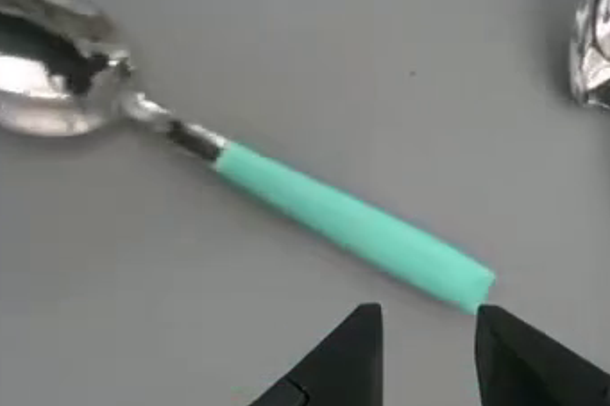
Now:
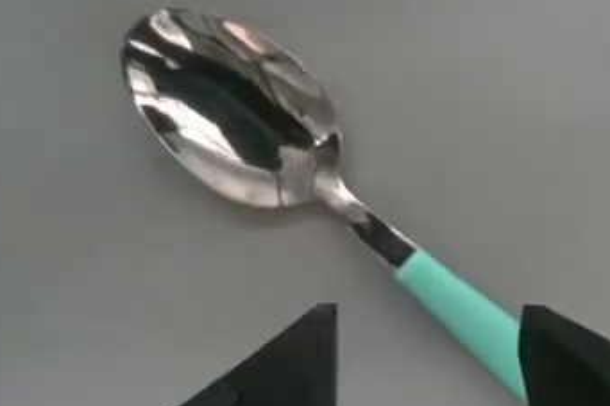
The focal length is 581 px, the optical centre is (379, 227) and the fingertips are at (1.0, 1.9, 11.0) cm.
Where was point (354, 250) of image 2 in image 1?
[167, 154]
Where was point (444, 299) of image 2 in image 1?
[263, 180]
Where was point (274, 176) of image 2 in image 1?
[77, 102]
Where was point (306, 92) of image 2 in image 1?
[86, 14]
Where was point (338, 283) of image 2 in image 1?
[162, 186]
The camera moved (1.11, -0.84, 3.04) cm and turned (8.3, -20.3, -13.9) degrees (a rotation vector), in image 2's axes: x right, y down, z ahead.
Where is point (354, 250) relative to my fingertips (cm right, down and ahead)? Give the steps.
In image 1: (167, 154)
Lens distortion: small
Corrected for the turn = (167, 154) rotated by (-8.3, 20.3, 13.9) degrees = (393, 219)
Parallax in x = 393 - 354 = 39 px
Pixels from centre = 393 - 379 = 14 px
Depth = (focal length × move right - pixels from centre × move ahead) / parallax = (581 × 1.11 - 14 × 3.04) / 39 = (644.91 - 42.56) / 39 = 602.35 / 39 = 15.4 cm
Right of the camera = (x - centre x) × depth / focal length = (354 - 379) × 15.4 / 581 = -0.7 cm
Down from the camera = (y - centre y) × depth / focal length = (250 - 227) × 15.4 / 581 = 0.6 cm
From the fingertips = (right, down, depth) - fingertips = (-0.7, 0.6, 15.4) - (1.0, 1.9, 11.0) = (-1.7, -1.3, 4.4) cm
Would closing now pinch that exact spot? no
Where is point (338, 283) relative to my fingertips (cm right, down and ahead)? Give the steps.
In image 1: (162, 186)
Lens distortion: small
Corrected for the turn = (162, 186) rotated by (-8.3, 20.3, 13.9) degrees = (381, 247)
Parallax in x = 381 - 338 = 43 px
Pixels from centre = 381 - 379 = 2 px
Depth = (focal length × move right - pixels from centre × move ahead) / parallax = (581 × 1.11 - 2 × 3.04) / 43 = (644.91 - 6.08) / 43 = 638.83 / 43 = 14.9 cm
Right of the camera = (x - centre x) × depth / focal length = (338 - 379) × 14.9 / 581 = -1.1 cm
Down from the camera = (y - centre y) × depth / focal length = (283 - 227) × 14.9 / 581 = 1.4 cm
From the fingertips = (right, down, depth) - fingertips = (-1.1, 1.4, 14.9) - (1.0, 1.9, 11.0) = (-2.1, -0.5, 3.9) cm
Would closing now pinch that exact spot? no
